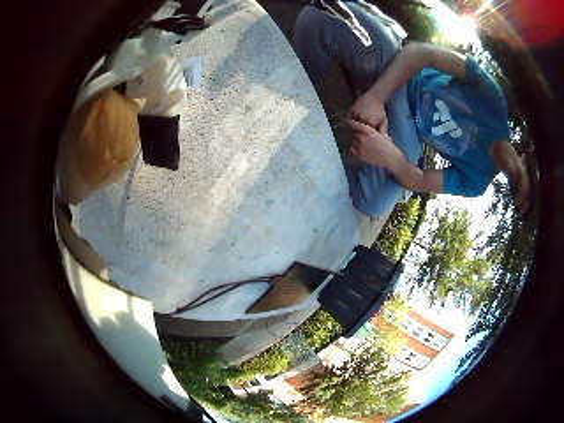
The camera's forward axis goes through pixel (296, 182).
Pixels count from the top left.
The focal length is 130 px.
The segment joining pixel (212, 222) and pixel (304, 131) has a length of 213 millimeters.
A string stretched from pixel (261, 200) to pixel (409, 230) would measure 4919 millimeters.
From the camera's viewpoint, the closer of pixel (392, 238) and pixel (304, 185) is pixel (304, 185).
The vector from pixel (399, 208) to pixel (392, 238) has a length of 1043 millimeters.
The distance between the lens and pixel (409, 230) is 3241 millimeters.
From the camera's viewpoint, the farther of pixel (212, 222) and pixel (261, 200) is pixel (261, 200).
Measured from the camera, the closer of pixel (399, 208) and pixel (304, 131) is pixel (304, 131).
